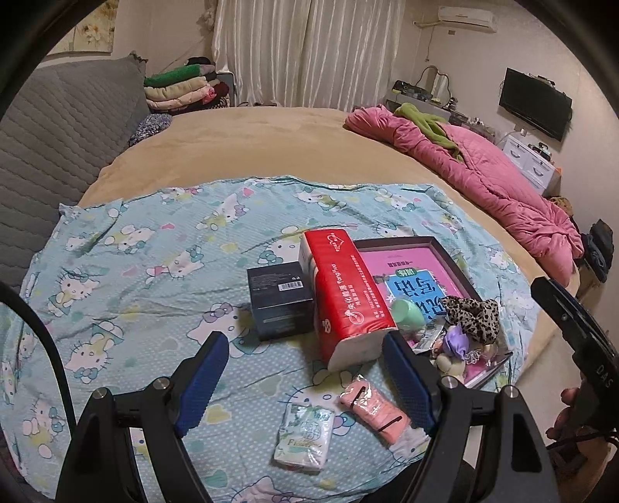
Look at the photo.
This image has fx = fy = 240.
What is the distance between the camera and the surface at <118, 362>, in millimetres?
About 235mm from the camera.
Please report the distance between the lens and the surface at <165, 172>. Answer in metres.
It's roughly 0.592m from the lens.
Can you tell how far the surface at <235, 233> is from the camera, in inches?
Looks like 17.7in.
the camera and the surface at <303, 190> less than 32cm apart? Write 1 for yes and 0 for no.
0
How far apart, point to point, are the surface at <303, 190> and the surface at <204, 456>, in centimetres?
approx 57.6cm
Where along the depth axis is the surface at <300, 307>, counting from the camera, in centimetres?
Roughly 28.7cm from the viewpoint.
